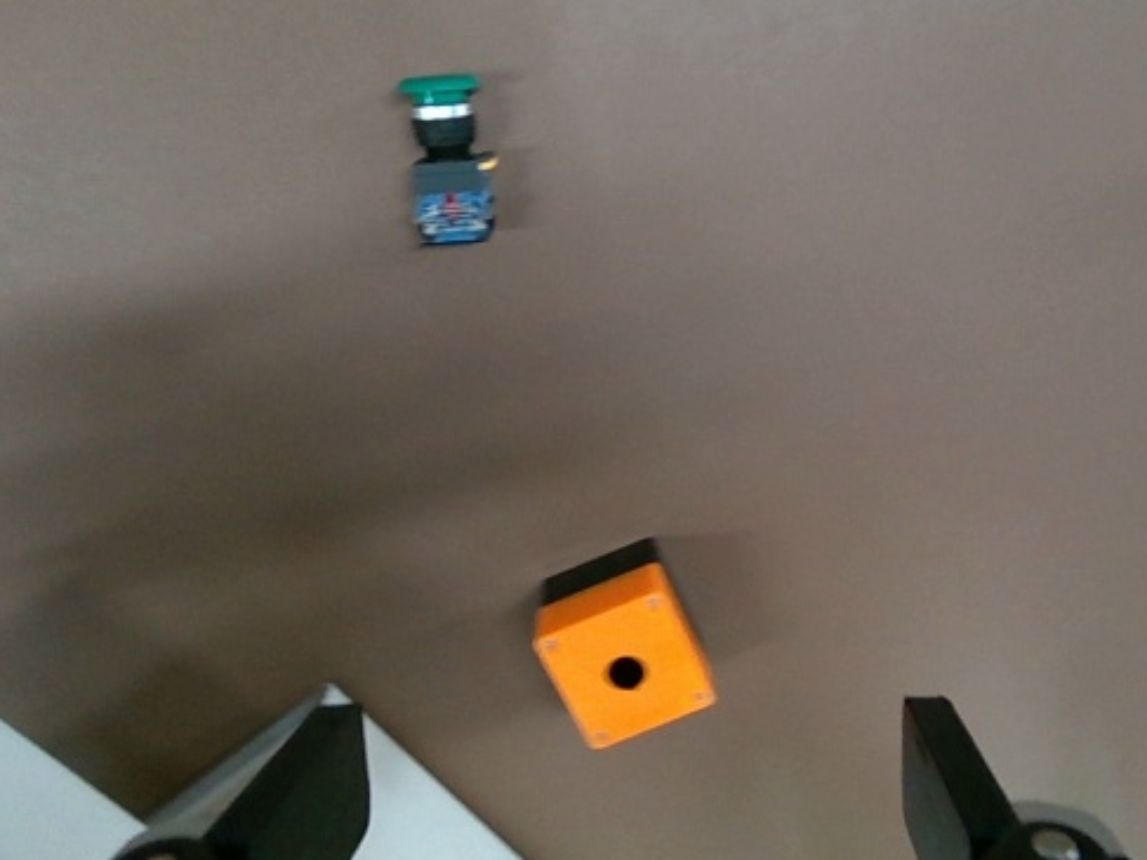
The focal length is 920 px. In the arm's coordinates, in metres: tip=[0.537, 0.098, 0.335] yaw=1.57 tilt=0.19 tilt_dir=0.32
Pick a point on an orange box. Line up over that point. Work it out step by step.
Orange box: pixel (613, 637)
Where the gripper would land: (628, 307)
Error right in the image ~ -0.014 m
Error up in the image ~ -0.163 m
Image right, in the arm's axes = (cos(yaw), sin(yaw)) = (cos(1.57), sin(1.57)) = (0.001, 1.000)
Image up, in the arm's axes = (-sin(yaw), cos(yaw)) = (-1.000, 0.001)
Move = error right * image right + error up * image up = -0.014 * (0.001, 1.000) + (-0.163) * (-1.000, 0.001) = (0.163, -0.014) m
New position = tip + move = (0.537, 0.098) + (0.163, -0.014) = (0.700, 0.084) m
Distance to move = sqrt(0.163**2 + (-0.014)**2) = 0.164 m
Lined up to begin with (within 0.02 m)? 0.164 >= 0.02, so no
